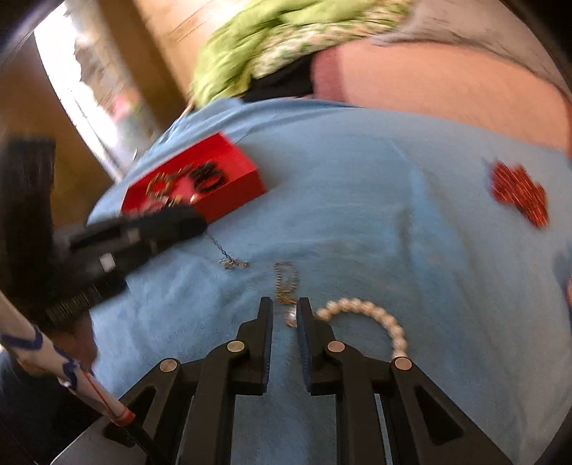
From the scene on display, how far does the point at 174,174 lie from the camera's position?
0.379 m

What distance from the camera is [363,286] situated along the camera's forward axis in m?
0.155

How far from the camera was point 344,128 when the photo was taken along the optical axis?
1.107 ft

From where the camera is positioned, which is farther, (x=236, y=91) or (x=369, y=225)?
(x=236, y=91)

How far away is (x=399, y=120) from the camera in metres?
0.325

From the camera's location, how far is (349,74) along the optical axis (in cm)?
38.6

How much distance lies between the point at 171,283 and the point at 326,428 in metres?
0.202

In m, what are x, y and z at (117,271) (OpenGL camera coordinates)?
(-0.078, -0.012, -0.083)

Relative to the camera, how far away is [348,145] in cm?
29.5

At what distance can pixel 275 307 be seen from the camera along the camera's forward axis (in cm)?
16.6

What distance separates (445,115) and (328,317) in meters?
0.497

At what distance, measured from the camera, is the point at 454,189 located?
0.184 m

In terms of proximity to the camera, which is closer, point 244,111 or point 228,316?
point 228,316

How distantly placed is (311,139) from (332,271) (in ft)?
0.856

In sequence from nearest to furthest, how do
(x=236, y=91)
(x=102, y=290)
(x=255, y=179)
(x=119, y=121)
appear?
(x=102, y=290) → (x=255, y=179) → (x=236, y=91) → (x=119, y=121)

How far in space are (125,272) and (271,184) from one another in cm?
22.1

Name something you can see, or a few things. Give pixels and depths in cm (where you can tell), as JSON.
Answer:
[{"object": "tray", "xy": [232, 195], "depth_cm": 25.3}, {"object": "chain link", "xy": [286, 283]}, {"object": "pearl bracelet", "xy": [374, 314]}, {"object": "thin chain", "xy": [229, 260]}]

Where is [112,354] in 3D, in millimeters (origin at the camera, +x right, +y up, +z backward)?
(-193, -123, -171)
